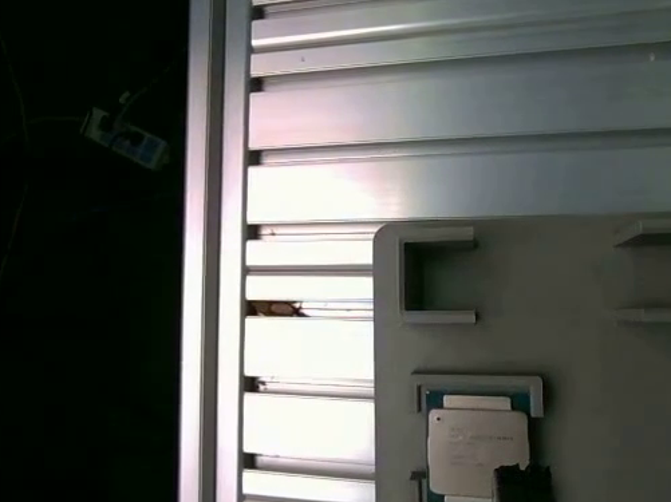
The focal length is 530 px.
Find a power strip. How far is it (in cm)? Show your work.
Pixel: (131, 142)
Endpoints: (119, 155), (133, 126)
Size in the image = √((133 − 119)² + (155 − 126)²) = 32 px
Physical size ≈ 8.4 cm
Distance = focal length × physical size ÷ size in the image = 530 × 8.4 ÷ 32 = 139.1 cm
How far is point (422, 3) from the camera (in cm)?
25.6
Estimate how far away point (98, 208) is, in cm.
139.4
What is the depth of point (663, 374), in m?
0.211
